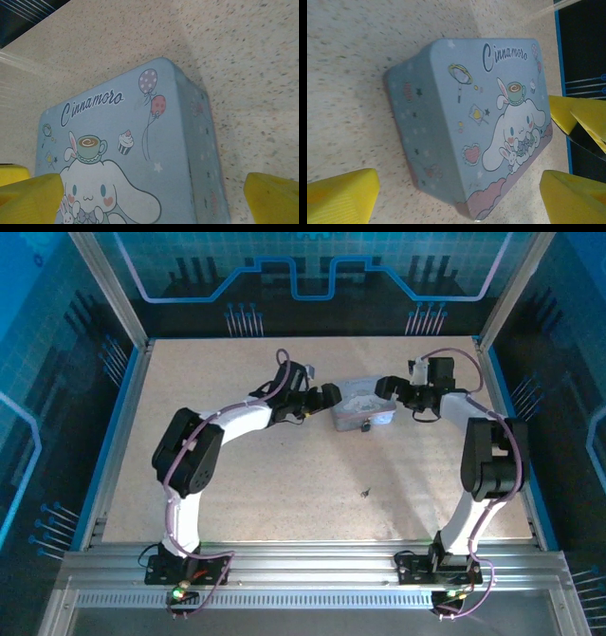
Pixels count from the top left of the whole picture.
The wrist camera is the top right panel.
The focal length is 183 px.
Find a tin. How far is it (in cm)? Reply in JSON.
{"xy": [470, 126], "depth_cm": 12.6}
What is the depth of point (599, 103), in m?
0.152
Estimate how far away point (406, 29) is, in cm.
18.1
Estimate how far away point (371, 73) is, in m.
0.155
